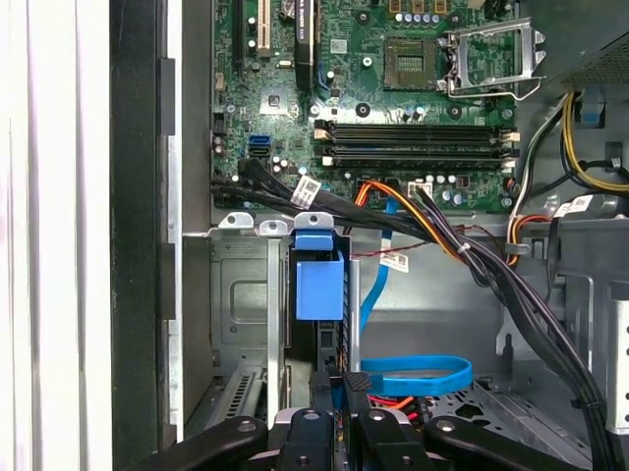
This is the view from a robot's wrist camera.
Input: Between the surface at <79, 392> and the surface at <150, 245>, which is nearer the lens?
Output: the surface at <150, 245>
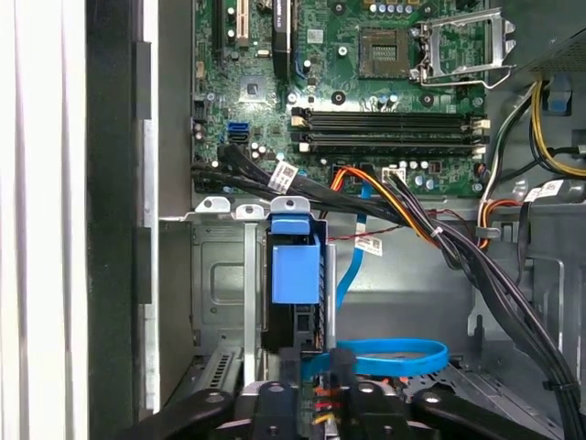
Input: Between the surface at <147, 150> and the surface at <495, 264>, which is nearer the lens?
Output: the surface at <147, 150>
